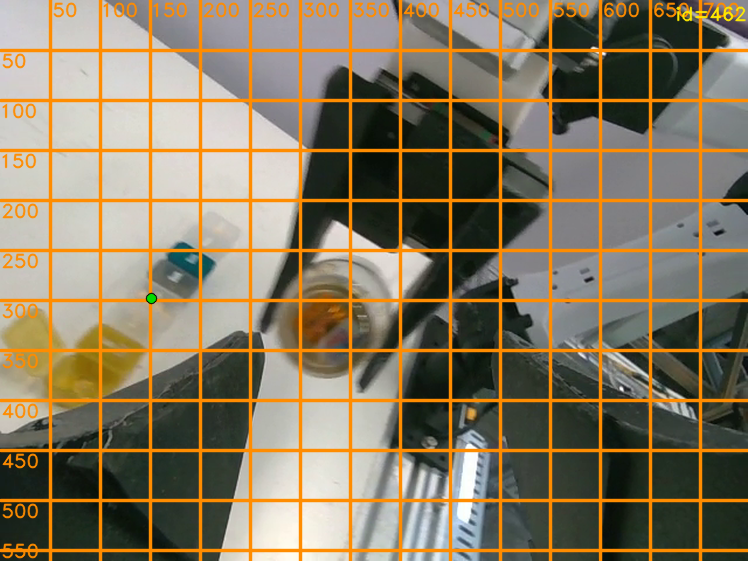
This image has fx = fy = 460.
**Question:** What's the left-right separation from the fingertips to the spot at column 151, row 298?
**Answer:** left 0.186 metres

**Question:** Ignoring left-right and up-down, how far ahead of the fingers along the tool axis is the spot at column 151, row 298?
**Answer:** 0.148 metres

